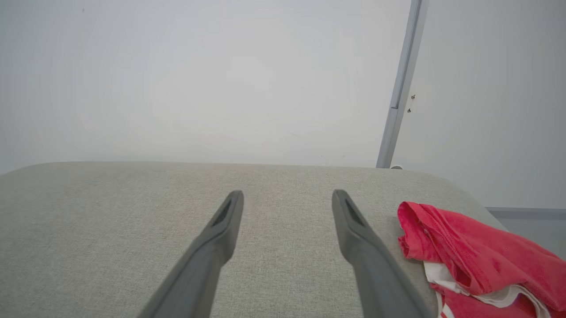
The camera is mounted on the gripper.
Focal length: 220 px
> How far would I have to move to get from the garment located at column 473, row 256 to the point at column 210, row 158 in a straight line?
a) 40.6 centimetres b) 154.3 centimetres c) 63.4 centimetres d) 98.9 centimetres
c) 63.4 centimetres
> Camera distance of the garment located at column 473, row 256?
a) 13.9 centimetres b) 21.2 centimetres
b) 21.2 centimetres
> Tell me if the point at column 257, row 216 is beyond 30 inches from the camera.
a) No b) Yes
a) No
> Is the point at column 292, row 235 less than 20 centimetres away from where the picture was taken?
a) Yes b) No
b) No
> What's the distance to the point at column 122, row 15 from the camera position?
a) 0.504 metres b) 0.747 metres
a) 0.504 metres
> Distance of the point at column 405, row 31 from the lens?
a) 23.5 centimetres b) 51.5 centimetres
b) 51.5 centimetres
